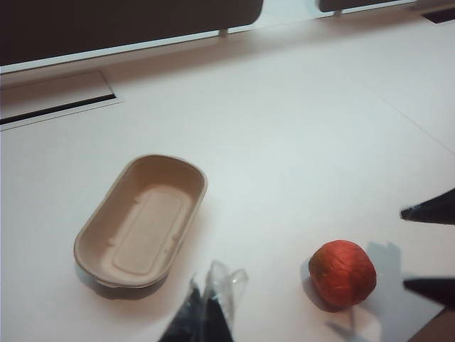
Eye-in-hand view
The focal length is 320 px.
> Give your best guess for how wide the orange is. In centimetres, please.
I'd estimate 7.2 cm.
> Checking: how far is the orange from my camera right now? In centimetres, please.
I'd say 36.1 cm.
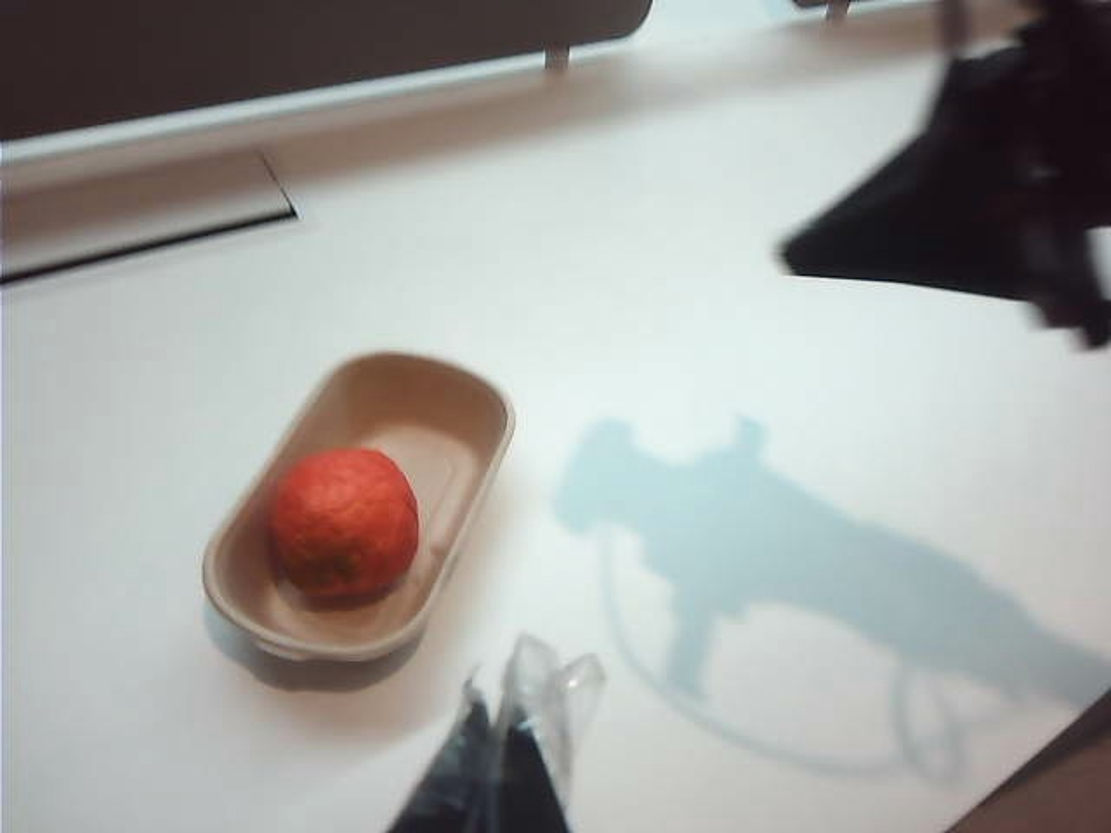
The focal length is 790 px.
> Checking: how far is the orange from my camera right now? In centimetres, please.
I'd say 37.5 cm.
